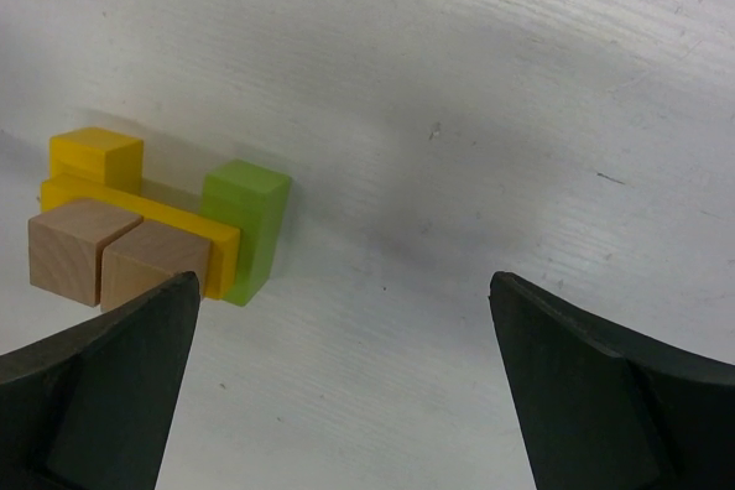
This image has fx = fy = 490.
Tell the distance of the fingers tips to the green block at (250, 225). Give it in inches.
1.8
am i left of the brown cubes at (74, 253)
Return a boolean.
false
